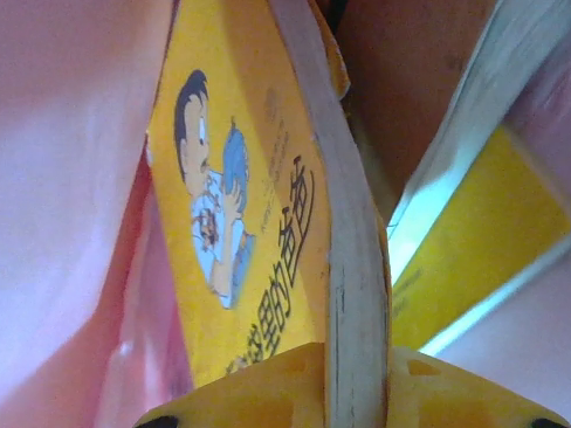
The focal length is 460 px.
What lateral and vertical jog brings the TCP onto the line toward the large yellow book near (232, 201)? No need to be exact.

Shift 4 cm to the left and 1 cm up.

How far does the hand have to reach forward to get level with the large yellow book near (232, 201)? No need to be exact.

I'd say 6 cm.

